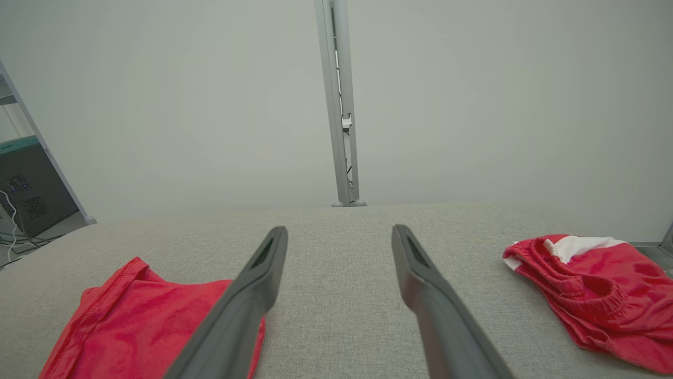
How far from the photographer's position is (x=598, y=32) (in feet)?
1.812

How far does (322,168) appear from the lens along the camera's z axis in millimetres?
793

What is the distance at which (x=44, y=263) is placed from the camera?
1.568 ft

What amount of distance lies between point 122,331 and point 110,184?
35.29 inches

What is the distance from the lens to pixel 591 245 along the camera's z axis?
0.293 m

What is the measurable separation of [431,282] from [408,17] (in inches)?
28.46

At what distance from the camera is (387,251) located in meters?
0.364

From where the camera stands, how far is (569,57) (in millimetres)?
585

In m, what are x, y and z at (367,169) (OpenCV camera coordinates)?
(0.096, -0.120, 0.784)

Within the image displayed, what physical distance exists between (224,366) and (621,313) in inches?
12.22

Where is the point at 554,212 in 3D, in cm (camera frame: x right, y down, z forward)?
(37.0, 0.6, 42.8)

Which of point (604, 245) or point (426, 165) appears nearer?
point (604, 245)

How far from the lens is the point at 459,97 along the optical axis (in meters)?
0.661

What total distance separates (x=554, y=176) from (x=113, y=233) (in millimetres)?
1114

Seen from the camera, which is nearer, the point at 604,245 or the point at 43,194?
the point at 604,245

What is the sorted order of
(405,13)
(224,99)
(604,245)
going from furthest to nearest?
(224,99), (405,13), (604,245)

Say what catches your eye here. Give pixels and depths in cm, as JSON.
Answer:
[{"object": "gathered waistband", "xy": [568, 284], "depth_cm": 23.3}]

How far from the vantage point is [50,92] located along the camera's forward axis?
773mm
